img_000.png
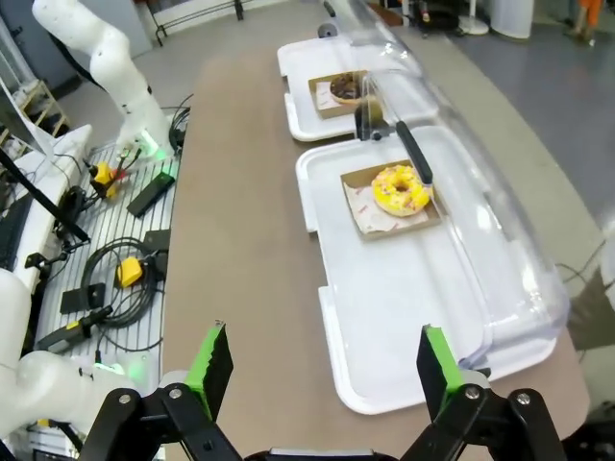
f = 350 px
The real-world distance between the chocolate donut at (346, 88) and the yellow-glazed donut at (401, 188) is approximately thirty-two centimetres.
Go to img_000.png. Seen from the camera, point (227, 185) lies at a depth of sixty-six centimetres.
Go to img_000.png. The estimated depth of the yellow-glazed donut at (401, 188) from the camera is fifty-five centimetres.
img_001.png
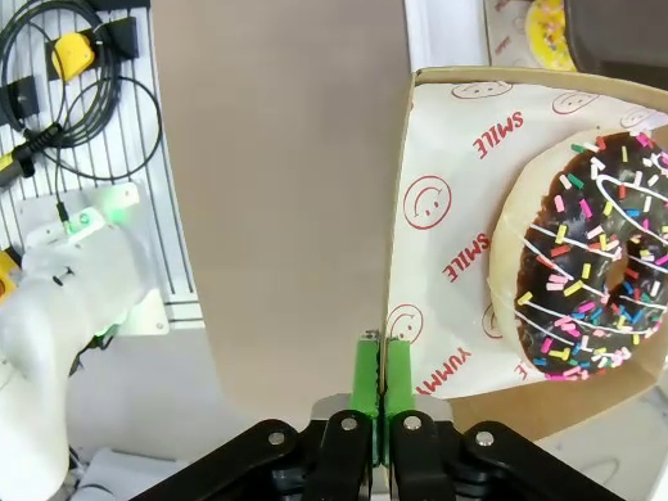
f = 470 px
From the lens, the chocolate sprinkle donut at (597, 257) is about thirteen centimetres away.
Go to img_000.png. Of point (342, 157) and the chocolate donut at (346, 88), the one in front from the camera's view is point (342, 157).
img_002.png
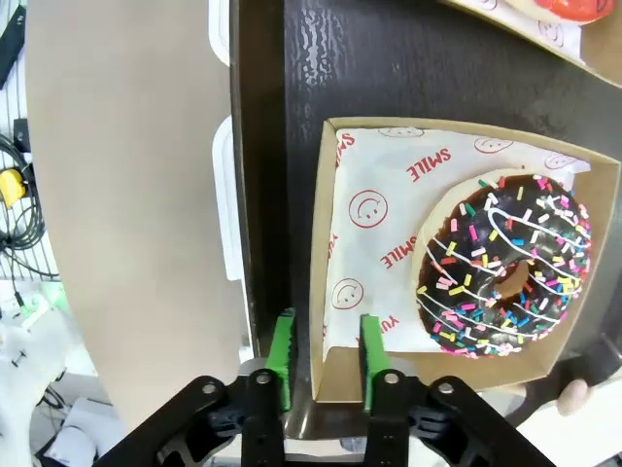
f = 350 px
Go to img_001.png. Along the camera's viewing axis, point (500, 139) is fourteen centimetres out.
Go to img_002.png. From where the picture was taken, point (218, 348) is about forty-five centimetres away.
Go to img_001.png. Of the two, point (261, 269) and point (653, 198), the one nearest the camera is point (653, 198).
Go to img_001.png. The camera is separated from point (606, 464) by one hundred eighty-three centimetres.
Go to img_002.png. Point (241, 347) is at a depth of forty-three centimetres.
